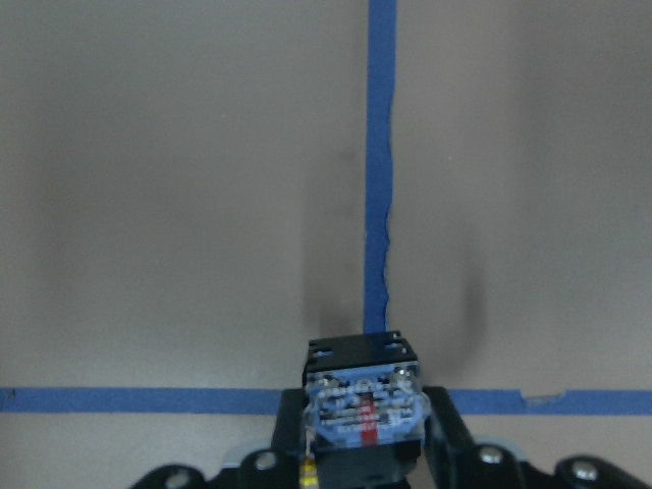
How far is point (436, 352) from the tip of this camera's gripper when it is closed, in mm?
39

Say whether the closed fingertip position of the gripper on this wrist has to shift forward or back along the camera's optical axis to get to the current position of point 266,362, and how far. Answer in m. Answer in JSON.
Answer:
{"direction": "forward", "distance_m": 0.020}

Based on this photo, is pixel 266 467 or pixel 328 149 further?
pixel 328 149

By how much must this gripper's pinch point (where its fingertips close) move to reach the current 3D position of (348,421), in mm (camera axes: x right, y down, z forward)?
(-6, -8, -27)

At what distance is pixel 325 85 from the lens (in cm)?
17.0

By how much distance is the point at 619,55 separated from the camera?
167 millimetres

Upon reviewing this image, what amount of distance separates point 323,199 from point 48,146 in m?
0.103

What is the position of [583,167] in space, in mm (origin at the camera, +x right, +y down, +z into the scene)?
(93, -28, 171)

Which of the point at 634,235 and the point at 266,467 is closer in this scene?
the point at 266,467

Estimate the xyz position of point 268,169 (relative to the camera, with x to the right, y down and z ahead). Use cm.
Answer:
(-2.2, -2.8, 17.4)

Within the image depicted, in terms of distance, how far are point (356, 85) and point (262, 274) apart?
7.7cm

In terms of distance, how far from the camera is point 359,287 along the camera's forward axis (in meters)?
0.177

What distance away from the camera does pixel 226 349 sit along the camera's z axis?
0.180m

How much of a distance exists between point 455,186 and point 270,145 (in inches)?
2.73

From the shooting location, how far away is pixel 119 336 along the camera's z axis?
0.593 feet

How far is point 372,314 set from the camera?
17.8cm

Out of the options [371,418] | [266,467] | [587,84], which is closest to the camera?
[266,467]

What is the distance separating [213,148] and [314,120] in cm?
3.8

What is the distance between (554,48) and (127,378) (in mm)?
199

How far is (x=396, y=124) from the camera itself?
171mm

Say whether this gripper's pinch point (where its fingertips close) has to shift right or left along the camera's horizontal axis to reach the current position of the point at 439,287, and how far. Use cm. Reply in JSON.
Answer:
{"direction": "right", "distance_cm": 3.0}

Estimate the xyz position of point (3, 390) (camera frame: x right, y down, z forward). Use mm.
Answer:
(-126, 57, 184)

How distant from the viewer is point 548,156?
0.171 meters

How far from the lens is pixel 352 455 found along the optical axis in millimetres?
134

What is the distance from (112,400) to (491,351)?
14.7 cm

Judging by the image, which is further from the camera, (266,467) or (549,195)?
(549,195)

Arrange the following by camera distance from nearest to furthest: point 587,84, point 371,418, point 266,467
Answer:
point 266,467, point 371,418, point 587,84
